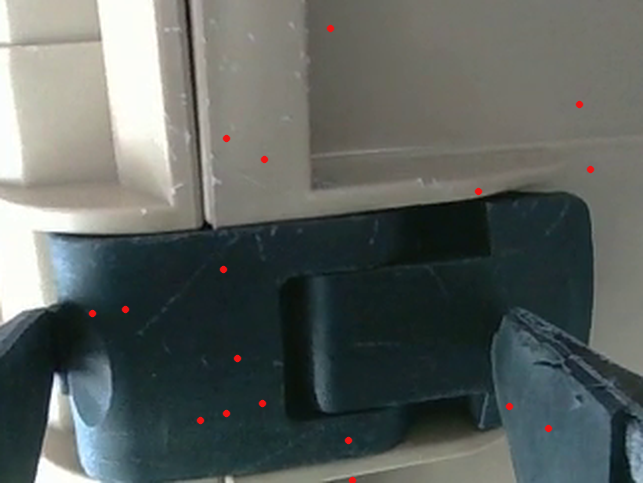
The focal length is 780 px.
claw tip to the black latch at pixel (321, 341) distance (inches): 0.5
